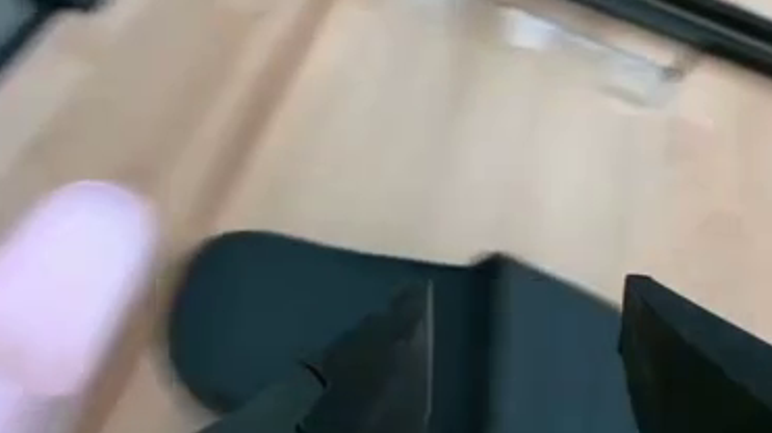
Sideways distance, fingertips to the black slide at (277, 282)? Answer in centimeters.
left: 13.1
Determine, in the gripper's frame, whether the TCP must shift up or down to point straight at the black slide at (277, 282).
down
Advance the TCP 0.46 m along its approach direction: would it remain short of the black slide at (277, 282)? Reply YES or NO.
NO
